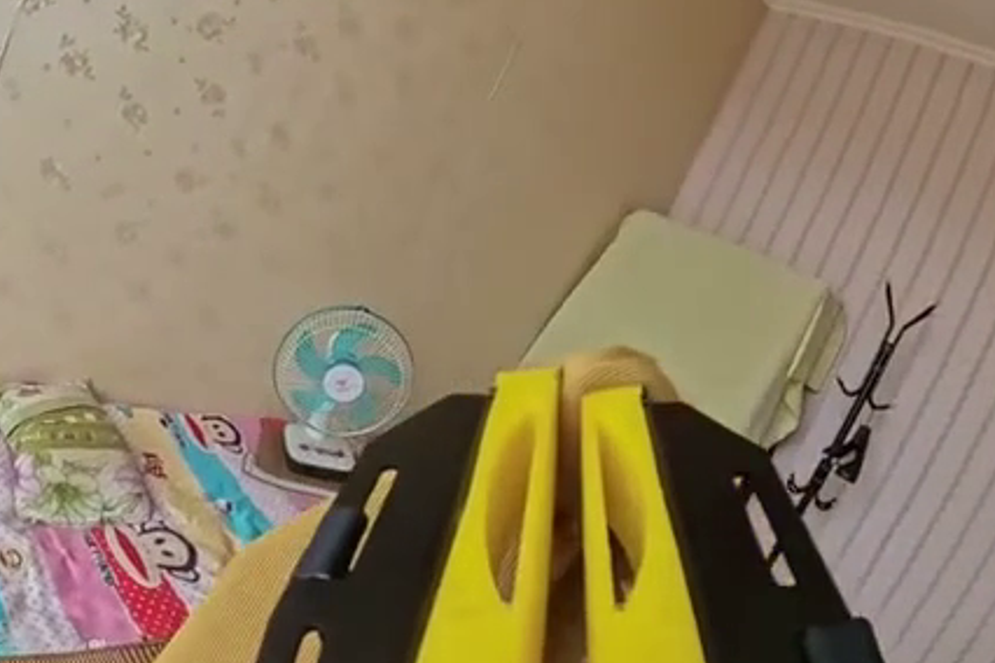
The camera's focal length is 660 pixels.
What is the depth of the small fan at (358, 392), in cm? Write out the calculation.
Actual size ≈ 34.5 cm
Endpoints: (276, 392), (407, 392)
Size in pixels = 407 − 276 = 131 px
Distance from the camera = focal length × actual size ÷ size in pixels = 660 × 34.5 ÷ 131 = 173.8 cm
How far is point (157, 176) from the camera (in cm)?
128.7
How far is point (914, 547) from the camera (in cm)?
230.4
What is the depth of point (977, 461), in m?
2.209
